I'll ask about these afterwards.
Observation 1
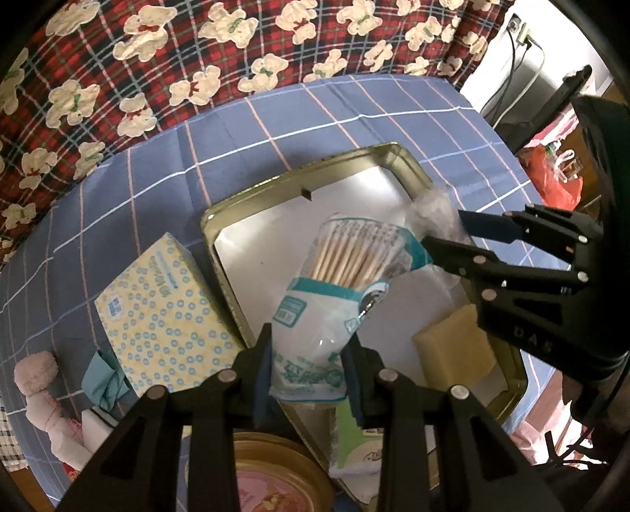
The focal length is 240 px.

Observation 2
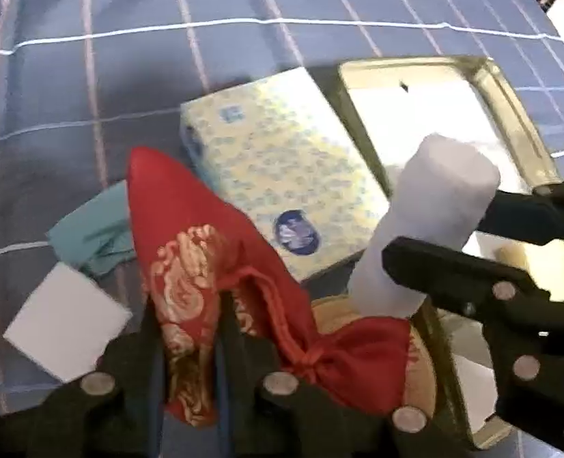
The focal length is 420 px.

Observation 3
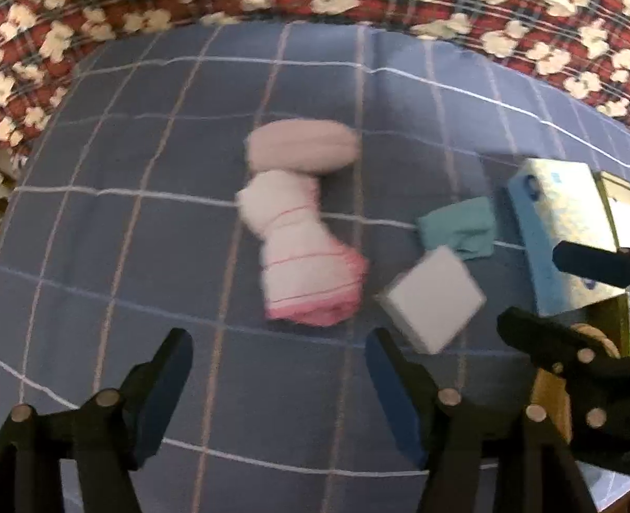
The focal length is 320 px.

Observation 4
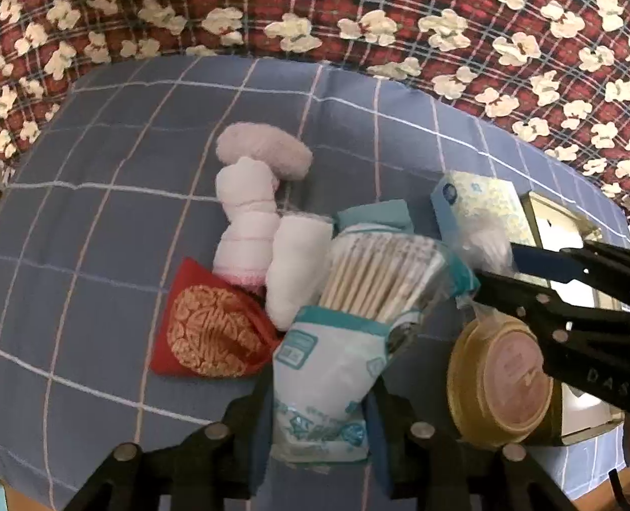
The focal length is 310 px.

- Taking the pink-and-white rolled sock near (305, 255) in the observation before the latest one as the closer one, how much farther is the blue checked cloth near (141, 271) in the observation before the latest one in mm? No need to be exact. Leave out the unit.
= 34
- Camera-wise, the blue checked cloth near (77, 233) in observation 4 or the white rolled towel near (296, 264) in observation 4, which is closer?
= white rolled towel
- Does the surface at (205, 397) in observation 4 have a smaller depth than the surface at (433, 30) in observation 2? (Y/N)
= Y
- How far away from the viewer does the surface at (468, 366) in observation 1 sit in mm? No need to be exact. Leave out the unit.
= 150
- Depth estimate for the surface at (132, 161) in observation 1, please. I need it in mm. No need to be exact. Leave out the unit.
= 228
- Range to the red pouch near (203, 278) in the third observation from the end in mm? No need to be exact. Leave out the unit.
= 99
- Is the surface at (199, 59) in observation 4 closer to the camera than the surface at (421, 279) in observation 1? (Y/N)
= N
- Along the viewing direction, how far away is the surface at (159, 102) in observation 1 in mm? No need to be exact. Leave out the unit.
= 207
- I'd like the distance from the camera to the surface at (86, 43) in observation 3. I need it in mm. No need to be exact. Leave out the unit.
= 319
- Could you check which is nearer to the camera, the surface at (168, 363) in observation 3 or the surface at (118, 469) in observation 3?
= surface at (118, 469) in observation 3
